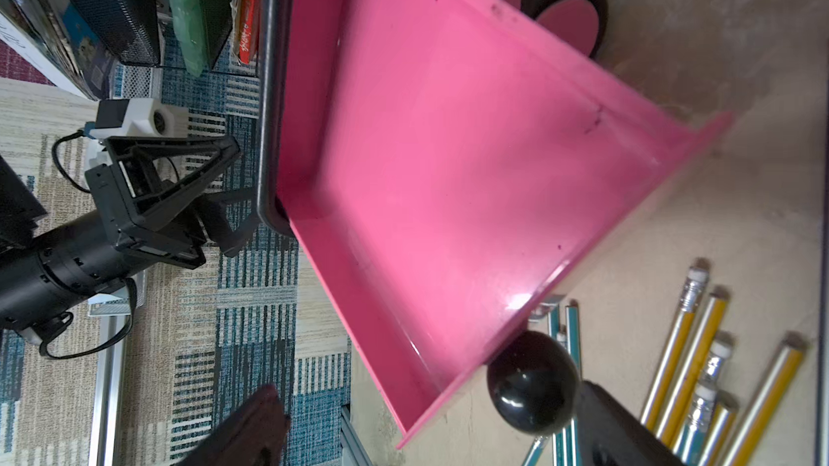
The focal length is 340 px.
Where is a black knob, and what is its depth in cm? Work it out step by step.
Pixel: (532, 385)
Edges: (502, 418), (568, 355)
Apparent span = √((568 − 502)² + (418 − 355)²) = 91 px
Physical span ≈ 2.9 cm
Depth = focal length × physical span ÷ apparent span = 340 × 2.9 ÷ 91 = 10.8 cm
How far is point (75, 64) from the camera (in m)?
0.39
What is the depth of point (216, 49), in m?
0.54
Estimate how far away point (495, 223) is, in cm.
13.1
